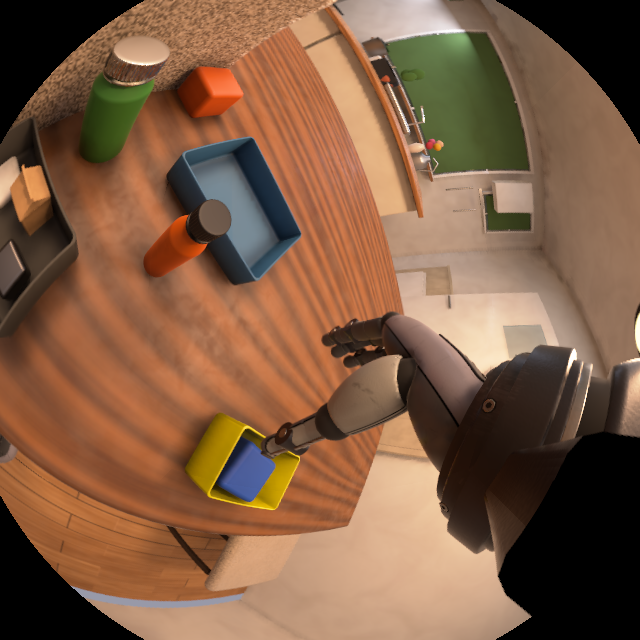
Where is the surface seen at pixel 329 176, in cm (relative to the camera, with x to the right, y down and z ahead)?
(2.6, -39.6, 51.7)

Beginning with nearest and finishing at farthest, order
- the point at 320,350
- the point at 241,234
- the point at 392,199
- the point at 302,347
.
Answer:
the point at 241,234, the point at 302,347, the point at 320,350, the point at 392,199

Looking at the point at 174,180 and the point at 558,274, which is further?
the point at 558,274

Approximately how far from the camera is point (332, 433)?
85 mm

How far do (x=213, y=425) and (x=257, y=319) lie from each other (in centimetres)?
16.3

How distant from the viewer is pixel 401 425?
1569 millimetres

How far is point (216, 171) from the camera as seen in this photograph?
0.769 feet

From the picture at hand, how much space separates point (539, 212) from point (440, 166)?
1813 millimetres

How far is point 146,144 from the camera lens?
141 mm

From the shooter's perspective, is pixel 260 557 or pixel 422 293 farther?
pixel 422 293

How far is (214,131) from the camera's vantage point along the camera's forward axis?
218mm

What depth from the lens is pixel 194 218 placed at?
0.108 metres

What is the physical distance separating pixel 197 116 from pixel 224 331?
319 millimetres

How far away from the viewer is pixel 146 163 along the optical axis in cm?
15.0

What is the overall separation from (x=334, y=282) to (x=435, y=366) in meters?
0.467

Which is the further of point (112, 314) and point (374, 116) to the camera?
point (374, 116)

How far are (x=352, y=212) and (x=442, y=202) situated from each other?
119.98 inches

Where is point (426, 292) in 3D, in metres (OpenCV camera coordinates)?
(1.375, -0.355, 2.598)

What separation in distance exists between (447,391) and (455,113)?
3.556 m

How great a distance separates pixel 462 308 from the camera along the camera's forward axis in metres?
2.094

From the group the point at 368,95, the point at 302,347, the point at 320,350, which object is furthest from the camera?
the point at 368,95

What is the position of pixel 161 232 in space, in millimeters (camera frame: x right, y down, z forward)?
(-176, -97, 186)

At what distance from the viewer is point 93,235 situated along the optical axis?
11.9 cm
